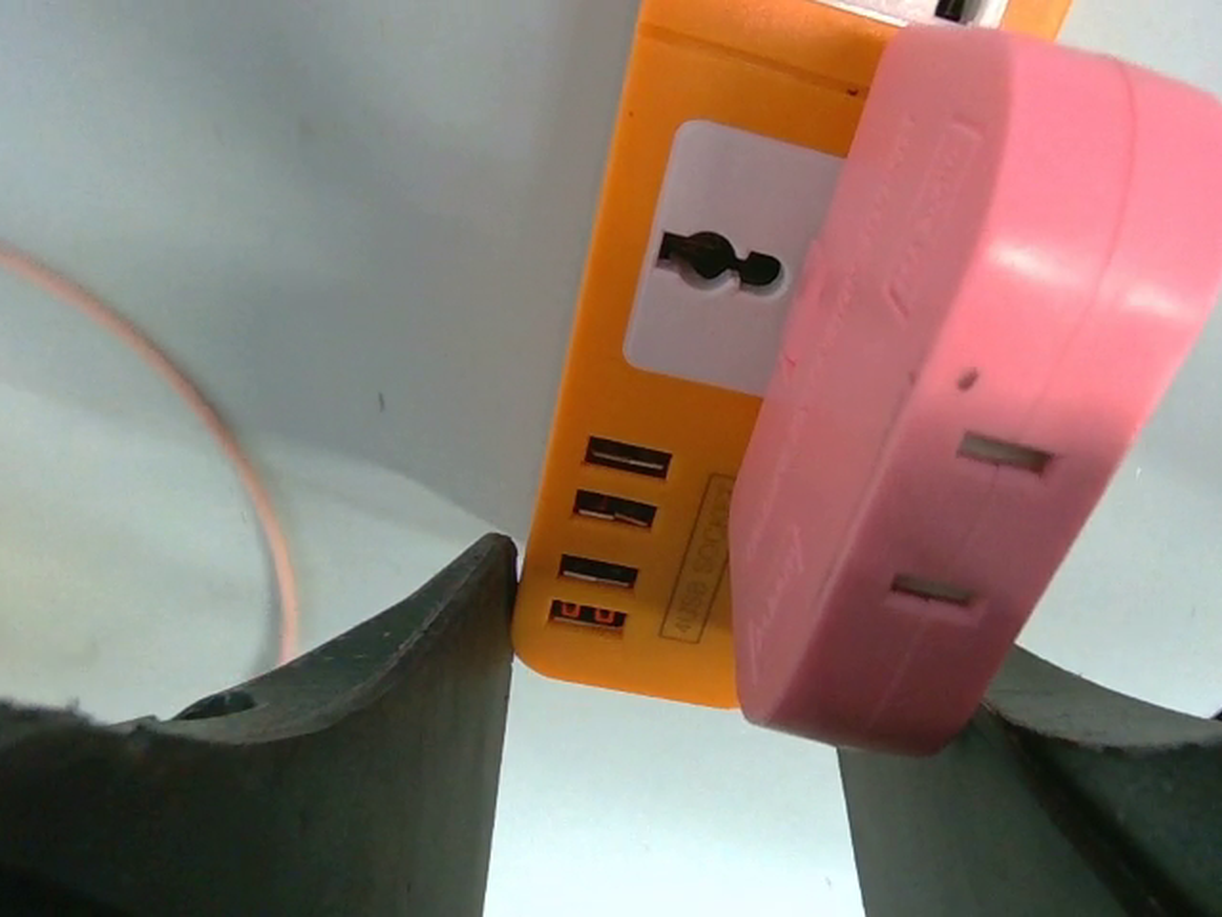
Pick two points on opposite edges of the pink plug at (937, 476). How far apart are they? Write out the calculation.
Physical size: about 6.5 cm
Edge pixels: (838, 744), (1094, 57)
Apparent size = sqrt((1094 - 838)^2 + (744 - 57)^2) = 733 px
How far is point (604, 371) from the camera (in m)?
0.116
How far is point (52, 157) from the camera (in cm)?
13.1
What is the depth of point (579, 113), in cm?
13.0
